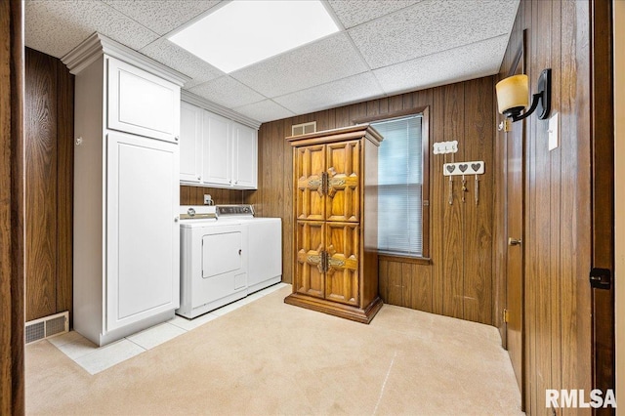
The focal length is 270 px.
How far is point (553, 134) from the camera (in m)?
1.076
